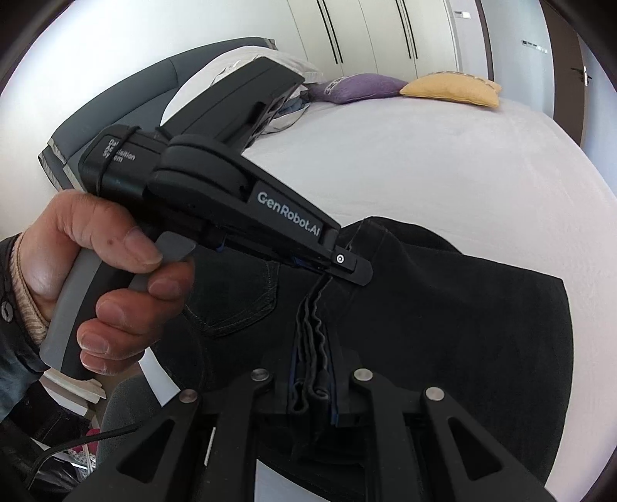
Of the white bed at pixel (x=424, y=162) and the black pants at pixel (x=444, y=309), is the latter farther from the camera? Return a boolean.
False

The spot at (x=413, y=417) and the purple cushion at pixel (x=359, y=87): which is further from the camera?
The purple cushion at pixel (x=359, y=87)

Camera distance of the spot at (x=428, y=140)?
Approximately 40.9 cm

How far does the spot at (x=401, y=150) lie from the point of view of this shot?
Approximately 40.0 cm

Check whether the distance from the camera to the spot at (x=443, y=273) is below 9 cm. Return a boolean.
False

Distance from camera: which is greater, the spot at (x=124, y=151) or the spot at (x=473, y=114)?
The spot at (x=473, y=114)

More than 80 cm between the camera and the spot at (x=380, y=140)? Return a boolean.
False

